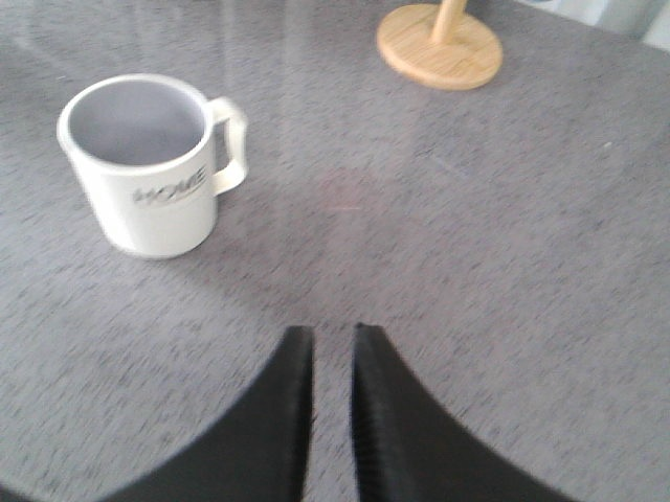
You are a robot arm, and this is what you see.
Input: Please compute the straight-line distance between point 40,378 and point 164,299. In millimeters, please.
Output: 80 mm
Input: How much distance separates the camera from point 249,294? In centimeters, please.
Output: 34.7 cm
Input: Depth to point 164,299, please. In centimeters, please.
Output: 33.5 cm
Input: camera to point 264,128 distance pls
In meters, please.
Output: 0.437 m
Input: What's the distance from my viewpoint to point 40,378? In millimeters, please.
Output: 297 mm
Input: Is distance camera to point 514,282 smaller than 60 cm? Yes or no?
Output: Yes
